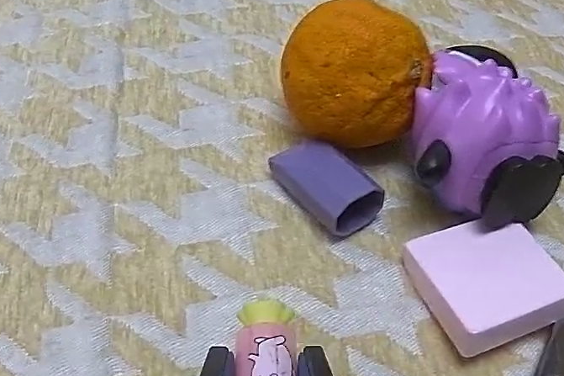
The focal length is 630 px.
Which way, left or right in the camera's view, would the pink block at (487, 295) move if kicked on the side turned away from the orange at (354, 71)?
Left.

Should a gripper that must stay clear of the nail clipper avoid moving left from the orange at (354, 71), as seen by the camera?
No.

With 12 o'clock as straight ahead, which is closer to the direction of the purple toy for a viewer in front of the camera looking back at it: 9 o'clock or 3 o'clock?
9 o'clock.

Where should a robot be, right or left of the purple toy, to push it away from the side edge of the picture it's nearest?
Right.

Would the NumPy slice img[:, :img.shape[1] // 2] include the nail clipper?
No.

